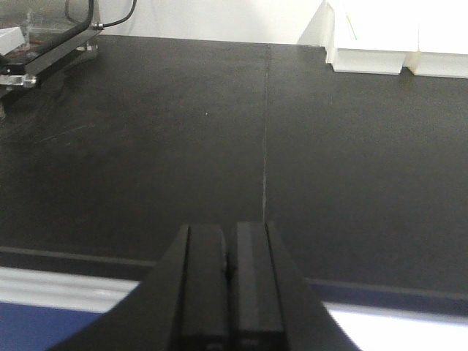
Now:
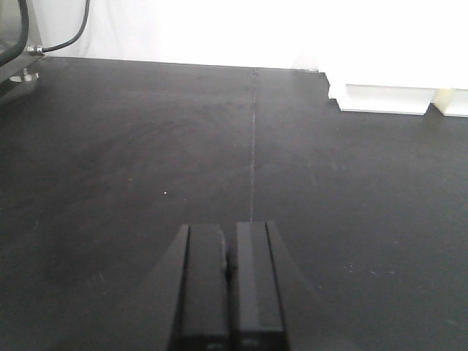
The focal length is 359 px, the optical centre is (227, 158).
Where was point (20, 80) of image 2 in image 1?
[84, 49]
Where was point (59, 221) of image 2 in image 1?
[136, 126]
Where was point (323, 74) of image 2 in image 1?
[323, 48]
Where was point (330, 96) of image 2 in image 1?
[326, 62]
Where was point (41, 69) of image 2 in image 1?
[99, 43]
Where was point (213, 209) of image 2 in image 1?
[237, 123]
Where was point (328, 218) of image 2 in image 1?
[316, 129]
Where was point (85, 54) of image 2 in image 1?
[129, 33]
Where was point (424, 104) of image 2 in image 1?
[398, 65]
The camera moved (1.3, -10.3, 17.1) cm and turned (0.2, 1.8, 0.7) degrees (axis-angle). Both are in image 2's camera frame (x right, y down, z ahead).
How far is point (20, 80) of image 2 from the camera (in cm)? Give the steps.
Same point in image 1: (84, 49)
Lens distortion: small
With the camera's turn undone = (84, 49) rotated by (-0.2, -1.8, -0.7) degrees = (70, 51)
Disparity in x = 70 - 20 = 50 px
Pixels from centre = 70 - 227 = -157 px
Depth = (focal length * move right - pixels from centre * move ahead) / disparity = (359 * 1.3 - (-157) * 17.1) / 50 = (466.7 - (-2684.7)) / 50 = 3151.4 / 50 = 63.0 cm
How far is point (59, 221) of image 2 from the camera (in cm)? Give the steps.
Same point in image 1: (136, 126)
Lens distortion: small
With the camera's turn undone = (136, 126) rotated by (-0.2, -1.8, -0.7) degrees = (124, 128)
Disparity in y = 128 - 221 = -93 px
Pixels from centre = 128 - 158 = -30 px
Depth = (focal length * move down - pixels from centre * move ahead) / disparity = (359 * (-10.3) - (-30) * 17.1) / (-93) = (-3697.7 - (-513)) / (-93) = -3184.7 / (-93) = 34.2 cm
